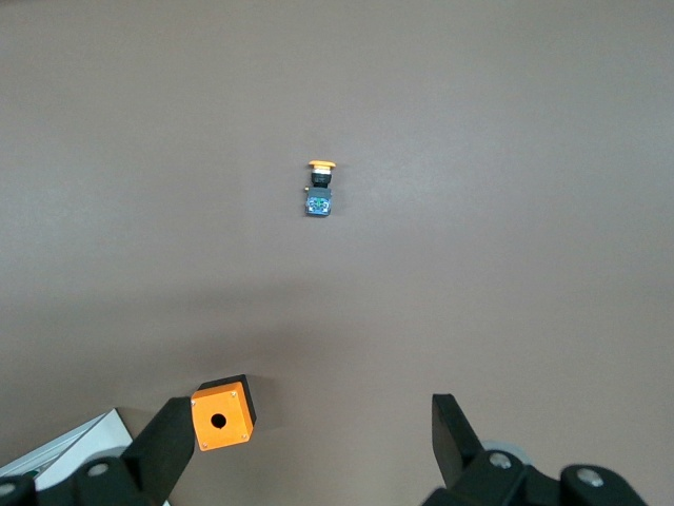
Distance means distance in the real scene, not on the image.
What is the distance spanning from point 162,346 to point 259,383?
159 millimetres

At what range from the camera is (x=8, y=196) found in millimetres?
597

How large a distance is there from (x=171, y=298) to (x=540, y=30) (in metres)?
0.683

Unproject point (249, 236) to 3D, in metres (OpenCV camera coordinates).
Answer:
(-0.136, -0.027, 0.612)

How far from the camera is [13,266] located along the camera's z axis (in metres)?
0.605

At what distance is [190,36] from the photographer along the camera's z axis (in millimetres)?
587

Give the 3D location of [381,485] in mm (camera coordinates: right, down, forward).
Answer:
(68, 369, 648)

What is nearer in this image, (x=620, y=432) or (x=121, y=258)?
(x=121, y=258)

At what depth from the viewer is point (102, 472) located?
4.03 inches

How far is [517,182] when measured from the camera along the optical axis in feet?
2.020

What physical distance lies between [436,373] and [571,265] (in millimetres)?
268

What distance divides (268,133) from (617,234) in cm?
55.6

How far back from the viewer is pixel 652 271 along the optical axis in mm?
630

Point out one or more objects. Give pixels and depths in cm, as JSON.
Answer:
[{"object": "orange box", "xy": [223, 420], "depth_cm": 58.0}]

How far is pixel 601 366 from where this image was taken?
641mm

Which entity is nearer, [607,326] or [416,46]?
[416,46]

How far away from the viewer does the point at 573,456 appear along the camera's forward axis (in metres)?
0.652
